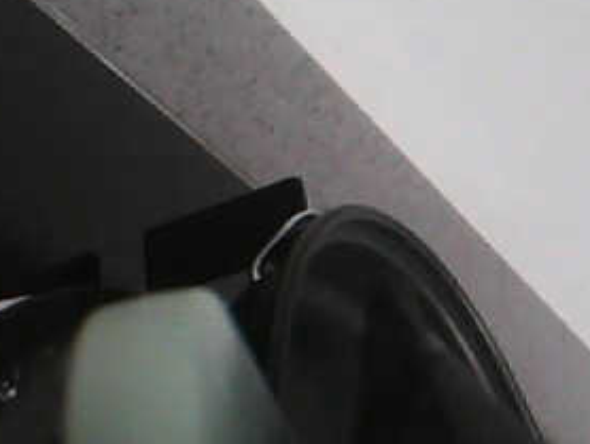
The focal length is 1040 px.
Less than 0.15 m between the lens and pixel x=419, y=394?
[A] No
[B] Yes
B
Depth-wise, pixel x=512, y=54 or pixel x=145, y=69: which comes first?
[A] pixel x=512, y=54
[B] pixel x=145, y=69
B
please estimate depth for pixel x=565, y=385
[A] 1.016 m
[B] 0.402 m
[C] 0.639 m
C
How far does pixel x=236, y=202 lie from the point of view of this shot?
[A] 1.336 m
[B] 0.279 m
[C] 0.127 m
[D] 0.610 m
B
